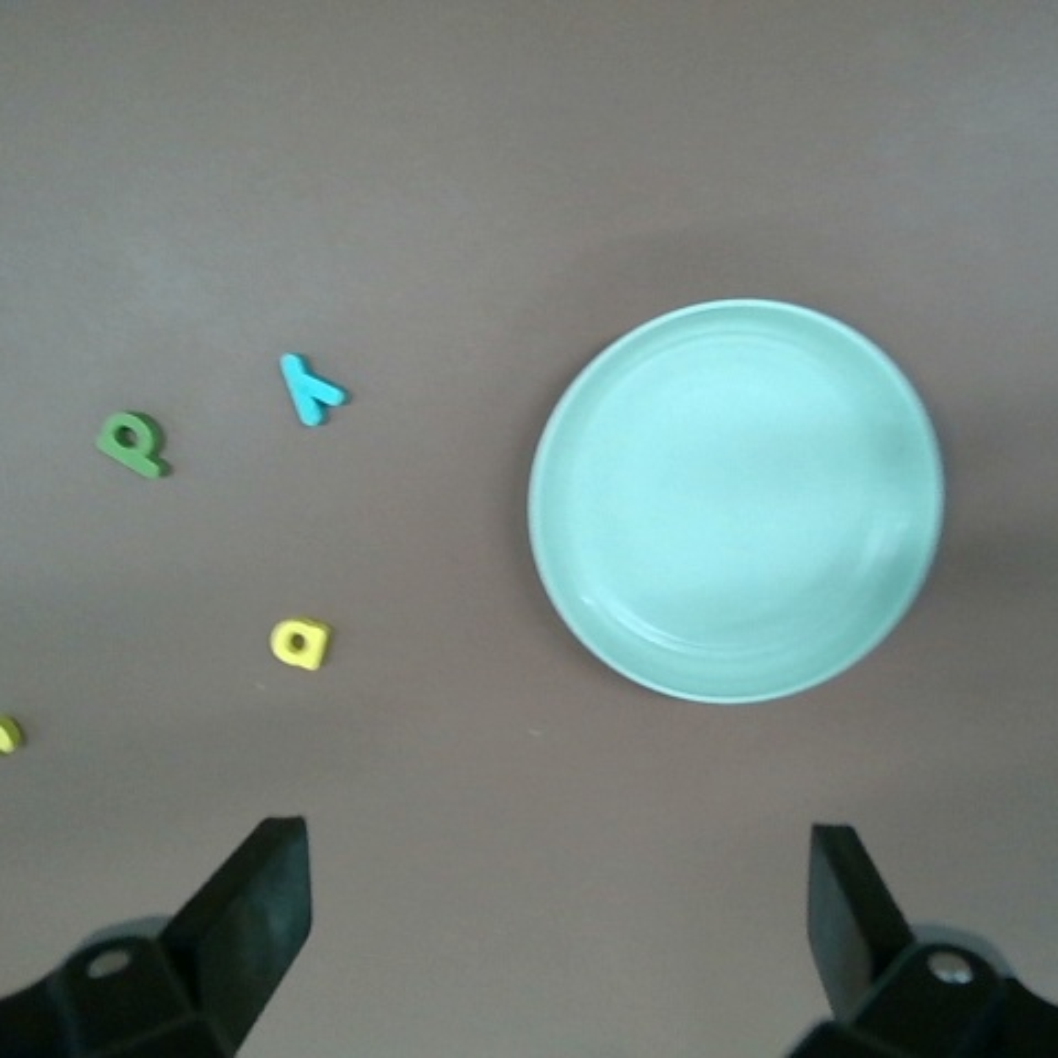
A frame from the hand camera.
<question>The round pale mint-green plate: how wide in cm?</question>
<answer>19.9 cm</answer>
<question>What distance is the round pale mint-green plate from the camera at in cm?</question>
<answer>43.1 cm</answer>
